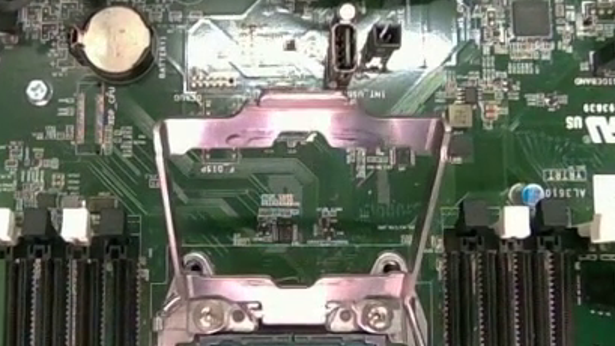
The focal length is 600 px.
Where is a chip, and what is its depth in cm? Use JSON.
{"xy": [531, 12], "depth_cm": 17.7}
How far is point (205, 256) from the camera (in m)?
0.171
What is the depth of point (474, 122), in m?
0.175
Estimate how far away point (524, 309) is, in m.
0.165
